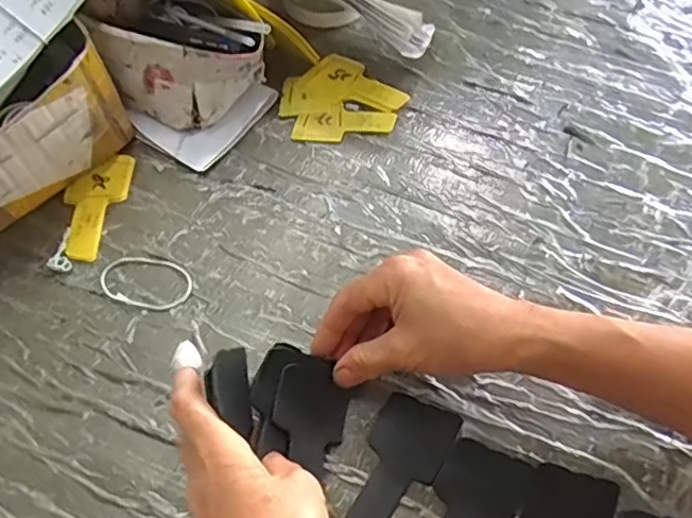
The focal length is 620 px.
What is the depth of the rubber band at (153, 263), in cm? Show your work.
Edges: (100, 274), (192, 291)
True size ≈ 6.5 cm
Size in pixels = √((192 - 100)² + (291 - 274)²) = 94 px
Depth = focal length × true size / size in pixels = 620 × 6.5 / 94 = 42.9 cm
